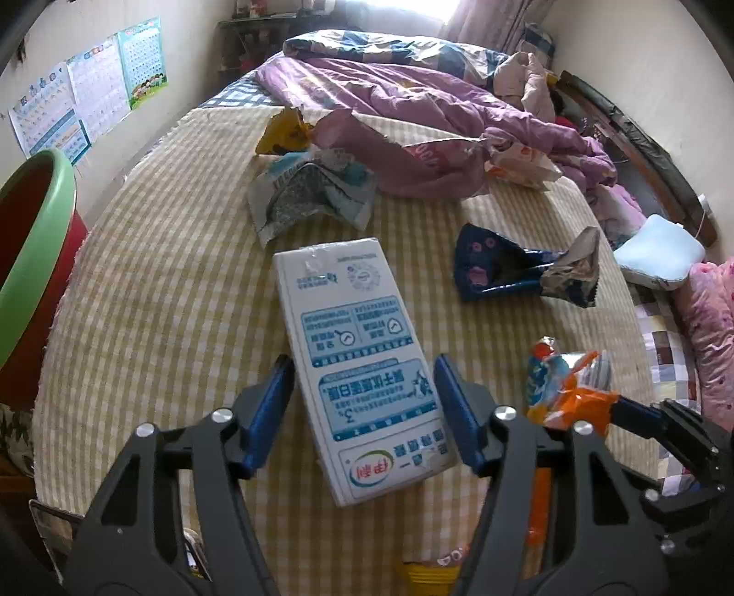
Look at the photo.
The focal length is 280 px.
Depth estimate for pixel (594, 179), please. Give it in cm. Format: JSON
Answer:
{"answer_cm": 74.1}
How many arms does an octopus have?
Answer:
Eight arms
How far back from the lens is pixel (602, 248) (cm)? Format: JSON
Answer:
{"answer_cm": 25.4}
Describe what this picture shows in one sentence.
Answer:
A gripper reaches around a white and blue carton lying on a checked cloth, with crumpled wrappers scattered nearby and a bed with purple bedding in the background.
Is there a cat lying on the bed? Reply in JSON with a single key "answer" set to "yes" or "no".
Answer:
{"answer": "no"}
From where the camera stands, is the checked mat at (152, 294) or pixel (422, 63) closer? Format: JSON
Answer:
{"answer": "checked mat at (152, 294)"}
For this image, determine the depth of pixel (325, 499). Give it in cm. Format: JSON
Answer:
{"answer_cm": 10.3}
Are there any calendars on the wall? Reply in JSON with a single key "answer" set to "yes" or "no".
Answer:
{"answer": "yes"}
